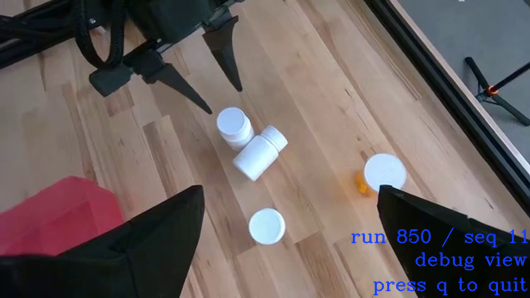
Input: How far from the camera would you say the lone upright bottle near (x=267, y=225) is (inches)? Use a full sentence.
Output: Along the camera's viewing axis, the lone upright bottle near (x=267, y=225) is 11.2 inches out.
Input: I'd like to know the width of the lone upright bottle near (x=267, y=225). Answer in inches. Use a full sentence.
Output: The real-world width of the lone upright bottle near (x=267, y=225) is close to 1.5 inches.
